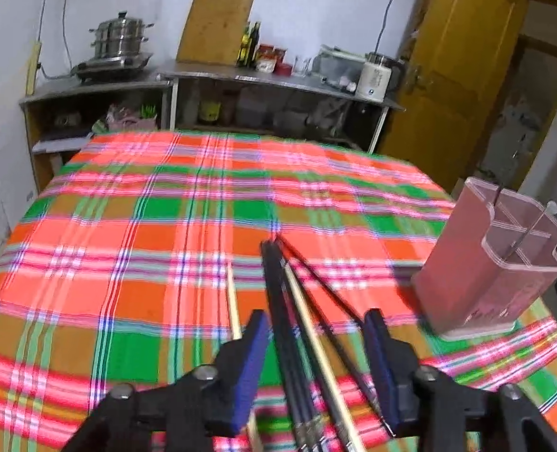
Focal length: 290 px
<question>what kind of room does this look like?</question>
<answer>a kitchen</answer>
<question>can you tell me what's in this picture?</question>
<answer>a robot gripper is over a table with a colourful plaid cloth, with several chopsticks laid out and a pink holder to the right, and a counter with cookware and bottles behind.</answer>
<question>Using depth, how far is the plaid tablecloth located at (x=129, y=247) from the pink divided utensil holder located at (x=490, y=267) in m? Leave out the unit.</question>
<answer>0.345</answer>
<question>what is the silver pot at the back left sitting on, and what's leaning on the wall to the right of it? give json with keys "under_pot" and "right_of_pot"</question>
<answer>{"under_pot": "a portable stove", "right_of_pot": "a wooden board"}</answer>
<question>How far back from the lens is point (x=209, y=389) in m? Leave out the unit.</question>
<answer>0.071</answer>
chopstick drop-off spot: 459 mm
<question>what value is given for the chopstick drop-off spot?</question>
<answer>the chopstick drop-off spot is given as 459 mm.</answer>
